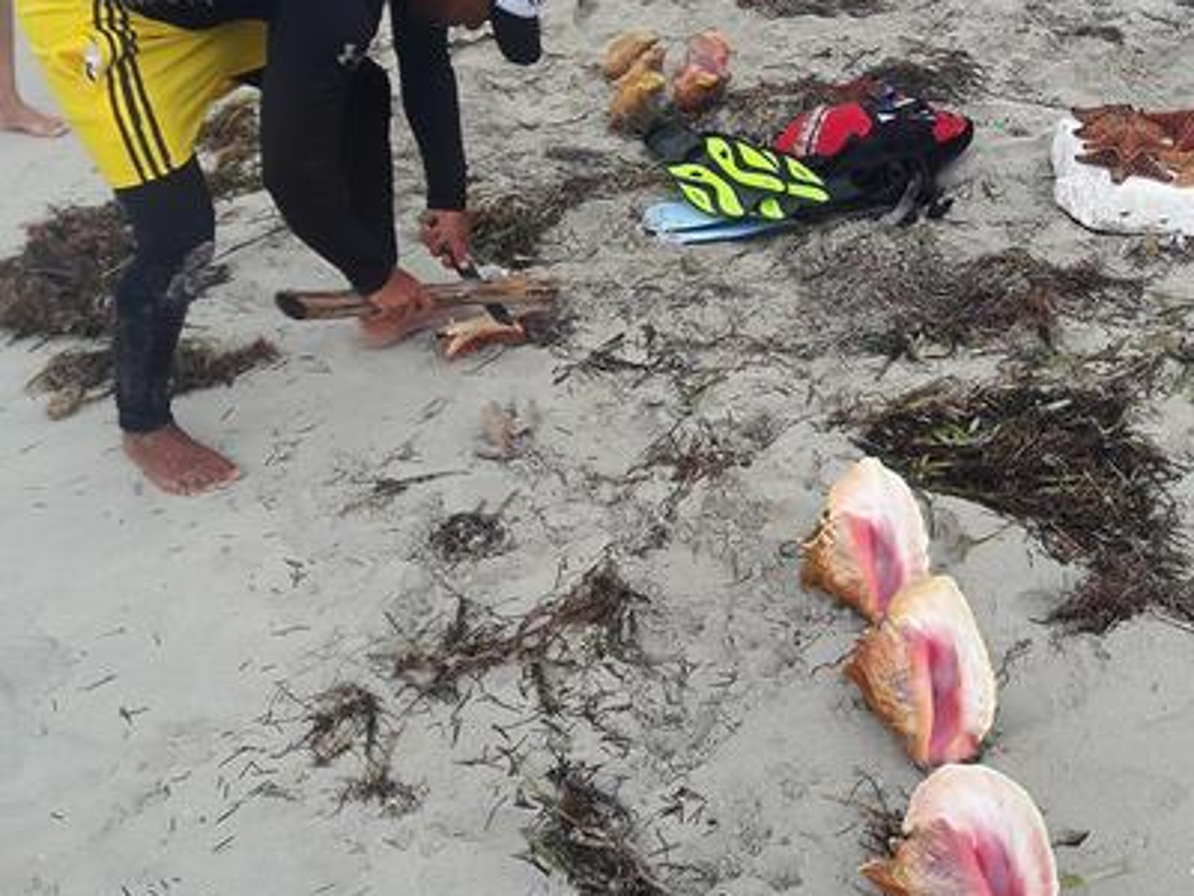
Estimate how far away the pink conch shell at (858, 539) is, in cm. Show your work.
Opposite edges: (905, 481), (826, 594)
True span: about 28.4 cm
Apparent span = sqrt((905 - 826)^2 + (594 - 481)^2) = 138 px
Focal length: about 1220 px
Depth = focal length * true span / apparent span = 1220 * 28.4 / 138 = 251.1 cm
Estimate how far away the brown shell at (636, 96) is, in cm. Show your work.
Opposite edges: (639, 62), (639, 126)
True span: about 23.0 cm
Apparent span = 126 - 62 = 64 px
Depth = focal length * true span / apparent span = 1220 * 23.0 / 64 = 438.4 cm
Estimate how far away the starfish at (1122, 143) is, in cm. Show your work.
Opposite edges: (1079, 145), (1168, 145)
True span: about 27.5 cm
Apparent span = 1168 - 1079 = 89 px
Depth = focal length * true span / apparent span = 1220 * 27.5 / 89 = 377.0 cm
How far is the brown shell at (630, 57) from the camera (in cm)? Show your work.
Opposite edges: (599, 71), (659, 38)
True span: about 26.3 cm
Apparent span = sqrt((659 - 599)^2 + (71 - 38)^2) = 68 px
Depth = focal length * true span / apparent span = 1220 * 26.3 / 68 = 471.9 cm
